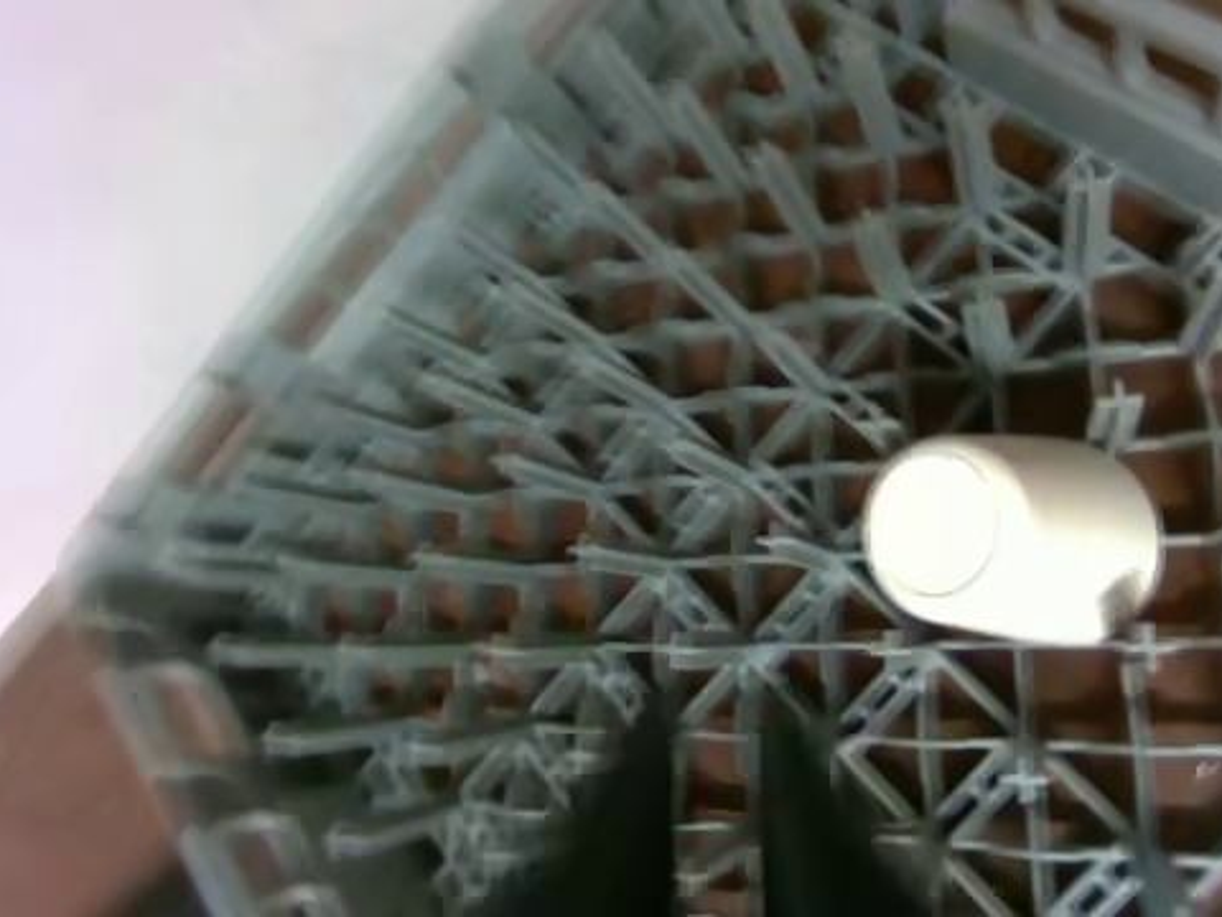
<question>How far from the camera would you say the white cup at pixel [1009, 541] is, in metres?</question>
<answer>I'd say 0.233 metres.</answer>
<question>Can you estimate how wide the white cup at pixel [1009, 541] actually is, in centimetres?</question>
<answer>The white cup at pixel [1009, 541]: about 6.0 centimetres.</answer>
